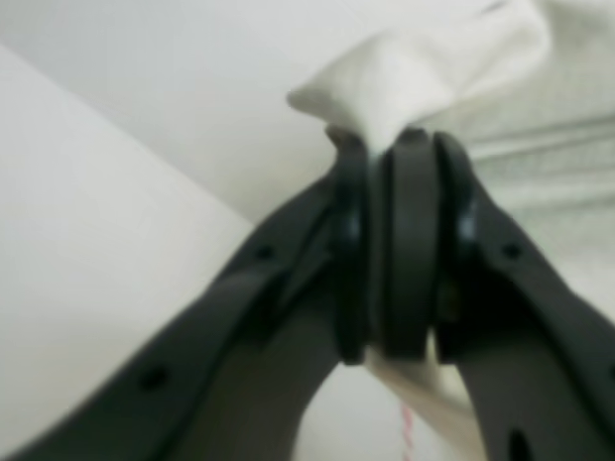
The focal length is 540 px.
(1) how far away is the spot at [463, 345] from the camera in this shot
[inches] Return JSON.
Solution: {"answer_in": 4}
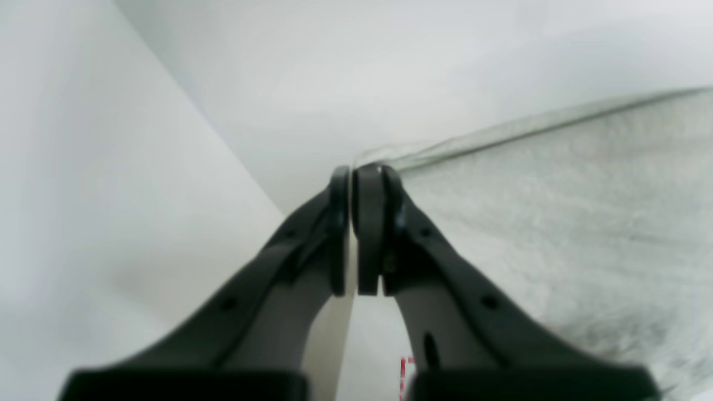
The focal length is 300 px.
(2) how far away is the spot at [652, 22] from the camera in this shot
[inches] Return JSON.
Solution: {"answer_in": 15}
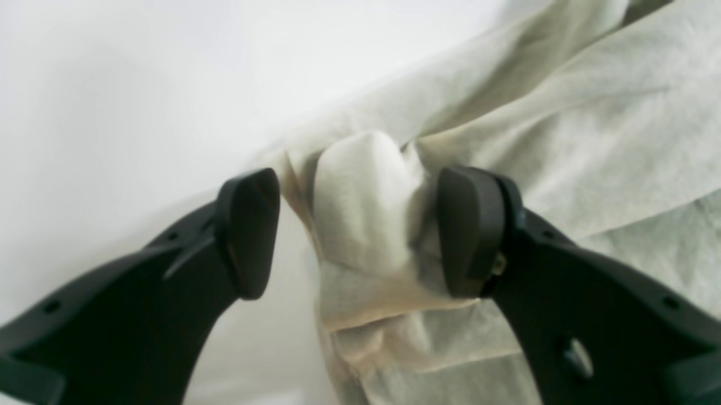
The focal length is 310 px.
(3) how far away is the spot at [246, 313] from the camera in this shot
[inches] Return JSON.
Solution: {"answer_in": 6}
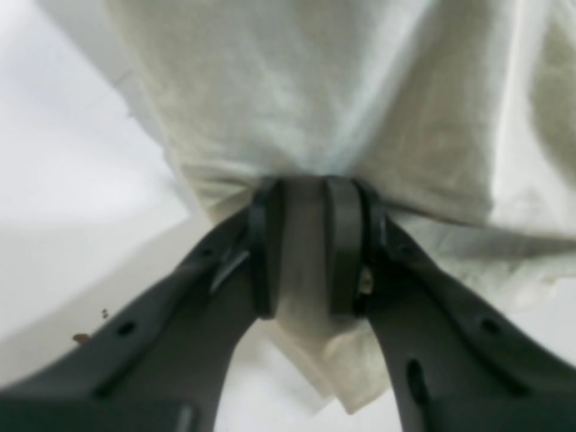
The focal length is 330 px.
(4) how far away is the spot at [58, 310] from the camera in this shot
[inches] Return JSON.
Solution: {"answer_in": 4}
